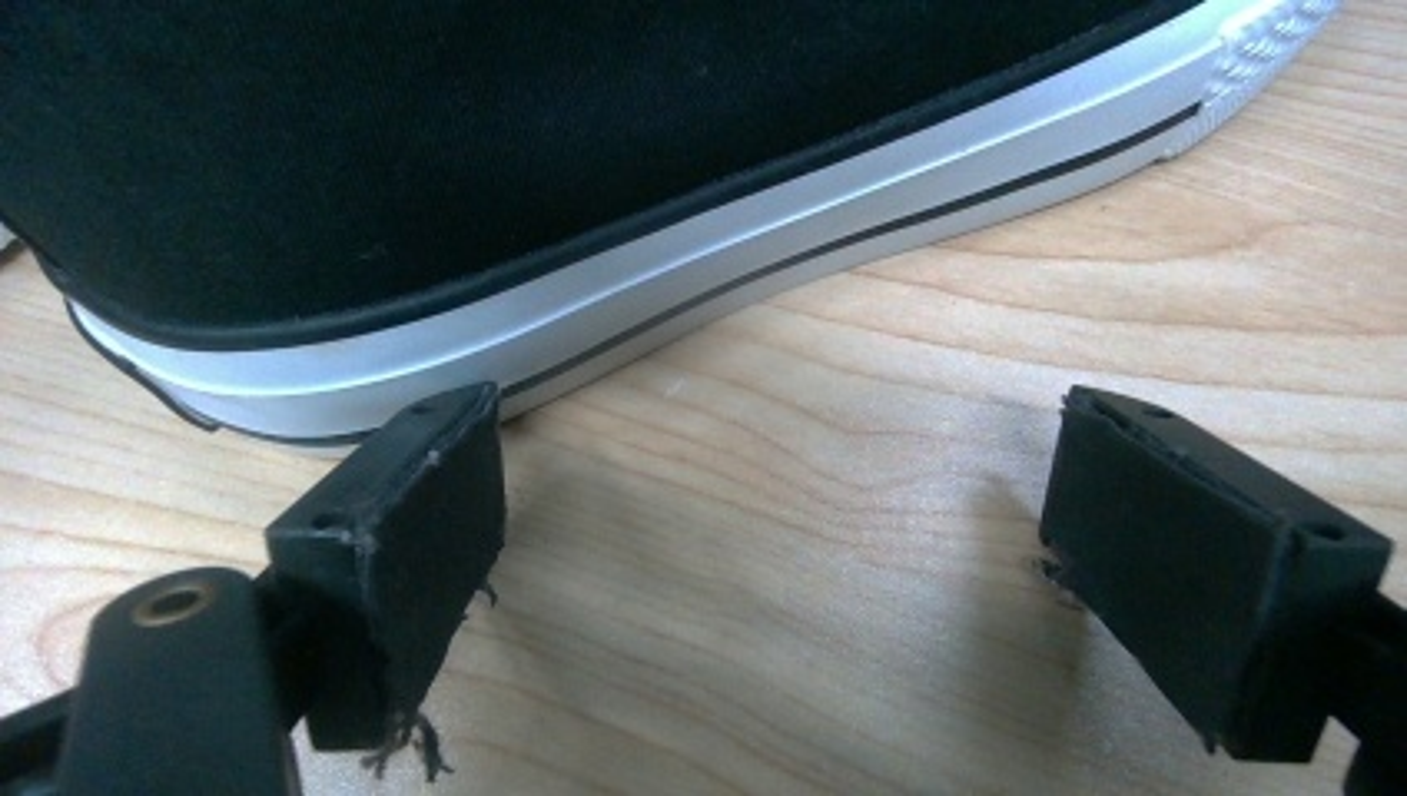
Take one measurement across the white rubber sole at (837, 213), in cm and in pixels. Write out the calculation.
Real span ≈ 17.1 cm
Edges: (164, 394), (1238, 107)
Apparent span = sqrt((1238 - 164)^2 + (394 - 107)^2) = 1112 px
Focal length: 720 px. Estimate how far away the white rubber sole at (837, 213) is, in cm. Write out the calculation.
Depth = focal length * real span / apparent span = 720 * 17.1 / 1112 = 11.1 cm
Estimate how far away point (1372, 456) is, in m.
0.11
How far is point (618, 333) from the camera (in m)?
0.10
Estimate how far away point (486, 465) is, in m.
0.08
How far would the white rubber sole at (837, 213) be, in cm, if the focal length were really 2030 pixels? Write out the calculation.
Depth = focal length * real span / apparent span = 2030 * 17.1 / 1112 = 31.2 cm
